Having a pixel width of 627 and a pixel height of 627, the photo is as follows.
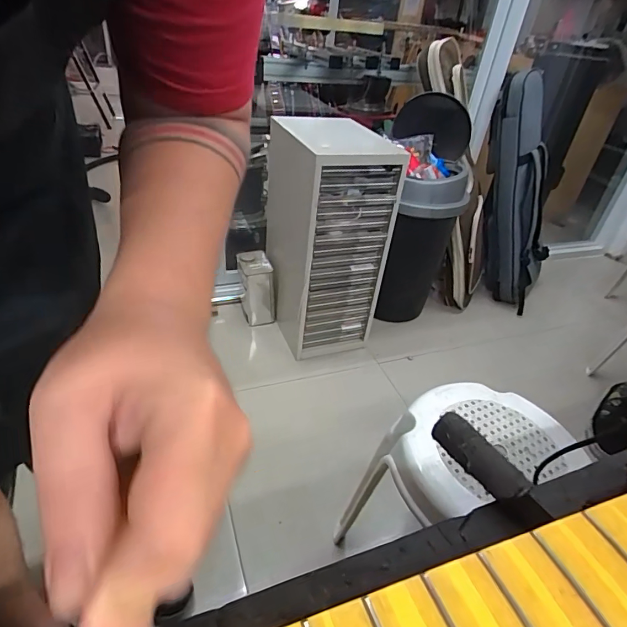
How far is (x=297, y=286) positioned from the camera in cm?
129.3

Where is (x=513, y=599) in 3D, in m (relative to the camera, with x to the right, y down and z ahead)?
(0.072, 0.104, 0.150)

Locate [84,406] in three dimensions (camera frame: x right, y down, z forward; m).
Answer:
(-0.084, 0.034, 0.153)

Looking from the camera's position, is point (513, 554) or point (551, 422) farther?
point (551, 422)

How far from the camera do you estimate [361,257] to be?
1307 millimetres

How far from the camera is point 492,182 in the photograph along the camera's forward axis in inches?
69.23

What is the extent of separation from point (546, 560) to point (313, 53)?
5.925 feet

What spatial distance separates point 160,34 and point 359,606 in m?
0.330

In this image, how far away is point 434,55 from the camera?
137.0cm

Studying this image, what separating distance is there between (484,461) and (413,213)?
1292 mm

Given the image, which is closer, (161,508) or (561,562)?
(161,508)

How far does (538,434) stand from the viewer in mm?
725

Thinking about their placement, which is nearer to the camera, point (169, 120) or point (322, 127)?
point (169, 120)

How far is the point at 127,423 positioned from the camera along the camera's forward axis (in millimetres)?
155

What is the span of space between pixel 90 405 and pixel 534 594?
0.178 m

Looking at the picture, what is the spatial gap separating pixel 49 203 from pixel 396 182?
0.928 m

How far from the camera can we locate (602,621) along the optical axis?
14.7 centimetres

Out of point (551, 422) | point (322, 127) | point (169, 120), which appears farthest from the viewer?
point (322, 127)

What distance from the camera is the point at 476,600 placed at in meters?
0.150

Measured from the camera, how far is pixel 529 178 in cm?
168.2

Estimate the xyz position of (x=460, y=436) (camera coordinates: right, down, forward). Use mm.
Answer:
(98, 82, 276)

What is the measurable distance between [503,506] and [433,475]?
41.9 centimetres

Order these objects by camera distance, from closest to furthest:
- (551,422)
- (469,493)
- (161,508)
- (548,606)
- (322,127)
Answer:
(161,508) → (548,606) → (469,493) → (551,422) → (322,127)
